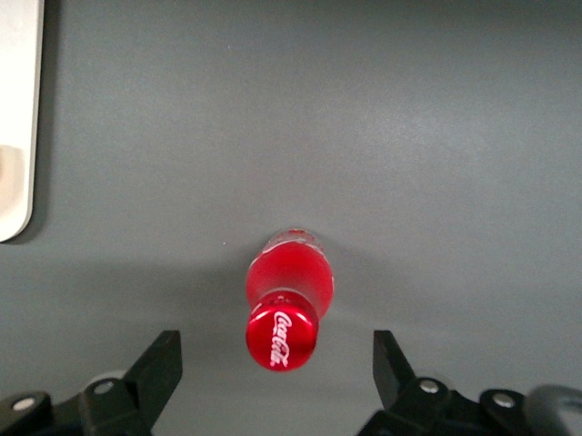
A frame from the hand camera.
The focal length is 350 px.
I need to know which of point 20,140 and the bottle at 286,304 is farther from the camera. Point 20,140
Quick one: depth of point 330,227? Around 30.8 cm
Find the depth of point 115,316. Around 31.3 cm
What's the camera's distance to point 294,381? Around 31.5 cm
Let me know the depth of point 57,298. Around 31.3 cm
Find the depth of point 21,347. Around 31.6 cm
